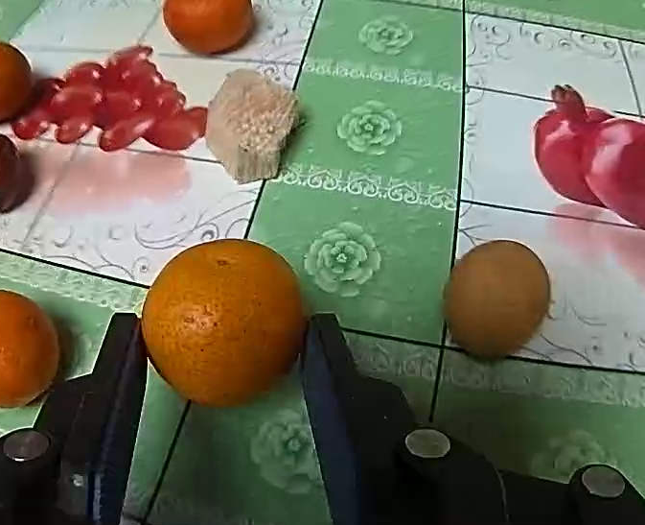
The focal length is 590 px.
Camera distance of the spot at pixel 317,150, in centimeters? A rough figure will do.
18 cm.
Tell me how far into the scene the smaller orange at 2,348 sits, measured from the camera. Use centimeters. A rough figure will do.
12 cm.
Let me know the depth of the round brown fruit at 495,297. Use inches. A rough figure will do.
5 in.
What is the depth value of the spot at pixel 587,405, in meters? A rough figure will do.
0.14 m.
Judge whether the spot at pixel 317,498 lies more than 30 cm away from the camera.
No.
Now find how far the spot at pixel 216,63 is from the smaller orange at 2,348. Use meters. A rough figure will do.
0.13 m.
